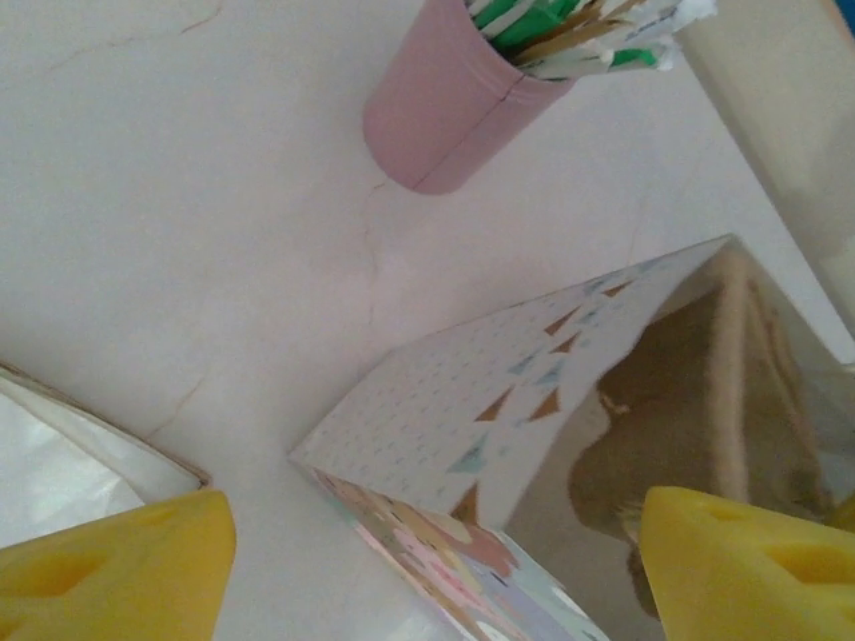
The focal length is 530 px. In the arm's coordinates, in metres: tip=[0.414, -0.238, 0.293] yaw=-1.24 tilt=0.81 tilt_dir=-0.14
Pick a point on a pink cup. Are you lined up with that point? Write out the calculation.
Pink cup: at (448, 108)
Spot straight below the gripper: (255, 474)
Offset right in the image ≈ 0.088 m
Offset up in the image ≈ 0.219 m
Image right, in the arm's axes = (cos(yaw), sin(yaw)) = (cos(-1.24), sin(-1.24)) = (0.325, -0.946)
Image up, in the arm's axes = (-sin(yaw), cos(yaw)) = (0.946, 0.325)
Move = offset right × image right + offset up × image up = 0.088 × (0.325, -0.946) + 0.219 × (0.946, 0.325) = (0.236, -0.012) m
Target = tip + move = (0.414, -0.238) + (0.236, -0.012) = (0.650, -0.250) m
Distance to move = √(0.236² + (-0.012)²) = 0.236 m
Lined up (within 0.02 m)? 0.236 ≥ 0.02, so no
